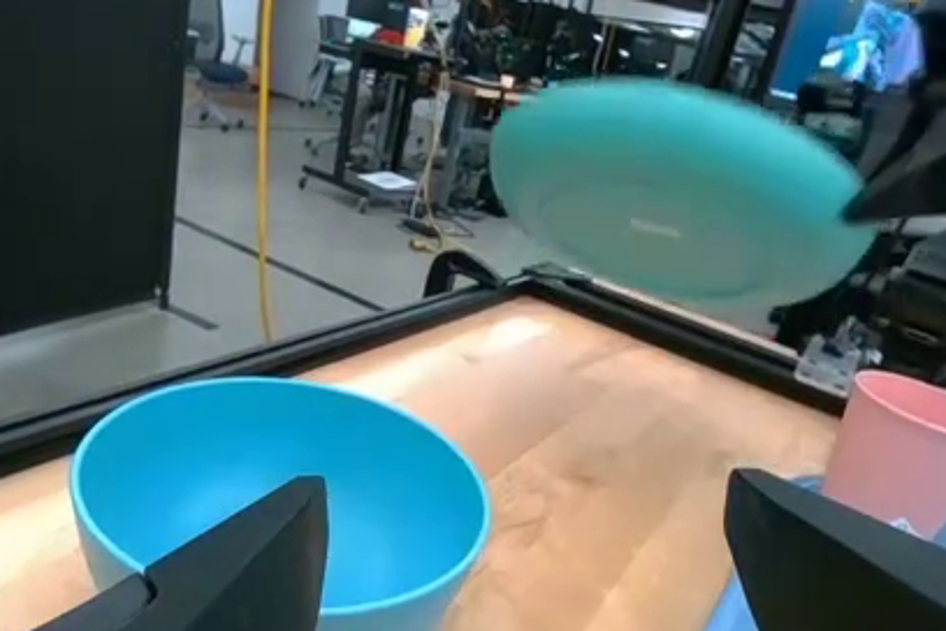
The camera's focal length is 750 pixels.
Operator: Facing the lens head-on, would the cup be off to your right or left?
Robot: left
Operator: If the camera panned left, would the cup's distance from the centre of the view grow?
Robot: yes
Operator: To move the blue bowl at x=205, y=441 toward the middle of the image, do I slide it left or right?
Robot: right
